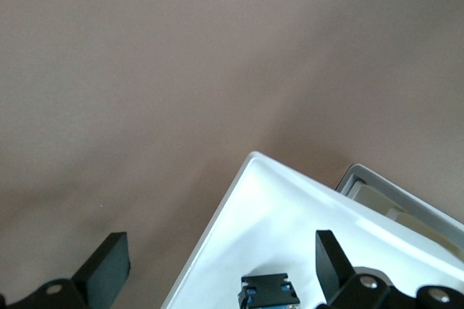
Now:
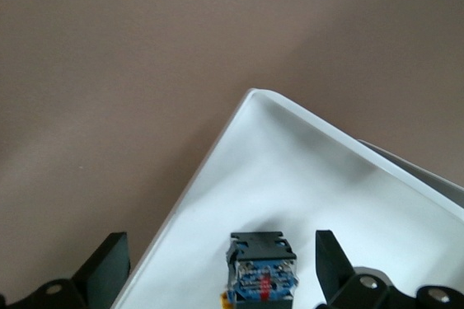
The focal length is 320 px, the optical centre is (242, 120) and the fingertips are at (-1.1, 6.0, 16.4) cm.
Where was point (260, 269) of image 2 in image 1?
out of view
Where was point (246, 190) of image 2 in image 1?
[253, 240]
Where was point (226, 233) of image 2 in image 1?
[237, 279]
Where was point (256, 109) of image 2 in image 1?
[258, 170]
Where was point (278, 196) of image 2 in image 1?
[282, 242]
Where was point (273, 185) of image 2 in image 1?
[277, 234]
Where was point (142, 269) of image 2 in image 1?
out of view
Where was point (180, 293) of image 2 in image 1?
out of view
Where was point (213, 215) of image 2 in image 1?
[225, 264]
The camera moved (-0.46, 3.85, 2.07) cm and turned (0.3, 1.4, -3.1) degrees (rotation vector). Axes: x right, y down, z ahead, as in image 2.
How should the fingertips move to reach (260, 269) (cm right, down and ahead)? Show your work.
In image 1: out of view, so can't triangulate
Depth by eye ~ 16.8 cm
Right of the camera = (x - centre x) * depth / focal length = (260 - 242) * 16.8 / 320 = 0.9 cm
Down from the camera = (y - centre y) * depth / focal length = (269 - 120) * 16.8 / 320 = 7.8 cm
Offset = (right, down, depth) - fingertips = (0.9, 7.8, 16.8) - (-1.1, 6.0, 16.4) = (2.0, 1.8, 0.4) cm
Would closing now pinch that exact spot? no
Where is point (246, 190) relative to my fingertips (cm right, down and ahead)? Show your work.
In image 1: (253, 240)
Lens distortion: small
With the camera's turn undone = (253, 240) rotated by (-0.3, -1.4, 3.1) degrees = (239, 242)
Disparity in y = 242 - 190 = 52 px
Pixels from centre = 242 - 120 = 122 px
Depth = (focal length * move down - pixels from centre * move ahead) / disparity = (320 * 3.85 - 122 * 2.07) / 52 = (1232 - 252.54) / 52 = 979.46 / 52 = 18.8 cm
Right of the camera = (x - centre x) * depth / focal length = (246 - 242) * 18.8 / 320 = 0.2 cm
Down from the camera = (y - centre y) * depth / focal length = (190 - 120) * 18.8 / 320 = 4.1 cm
Offset = (right, down, depth) - fingertips = (0.2, 4.1, 18.8) - (-1.1, 6.0, 16.4) = (1.3, -1.9, 2.4) cm
Would closing now pinch that exact spot? no
